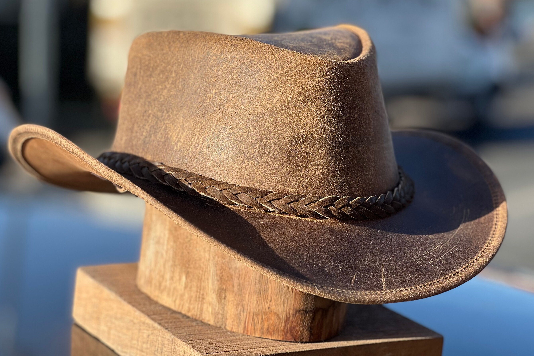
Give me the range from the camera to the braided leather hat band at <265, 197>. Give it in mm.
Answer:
about 586 millimeters
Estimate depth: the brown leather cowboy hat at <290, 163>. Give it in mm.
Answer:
about 596 millimeters
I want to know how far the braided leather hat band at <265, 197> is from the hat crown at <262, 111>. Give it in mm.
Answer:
about 55 millimeters
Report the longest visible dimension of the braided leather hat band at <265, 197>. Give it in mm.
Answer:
about 198 millimeters
